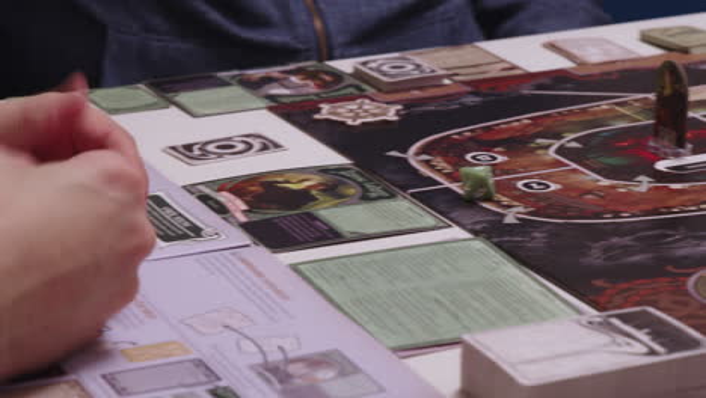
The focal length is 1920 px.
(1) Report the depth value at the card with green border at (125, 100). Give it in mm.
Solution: 1246 mm.
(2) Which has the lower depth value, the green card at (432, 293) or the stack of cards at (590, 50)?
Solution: The green card.
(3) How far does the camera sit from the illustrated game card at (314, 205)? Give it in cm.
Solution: 104.9 cm.
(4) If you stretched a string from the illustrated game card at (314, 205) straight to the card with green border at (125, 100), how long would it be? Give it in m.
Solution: 0.243 m.
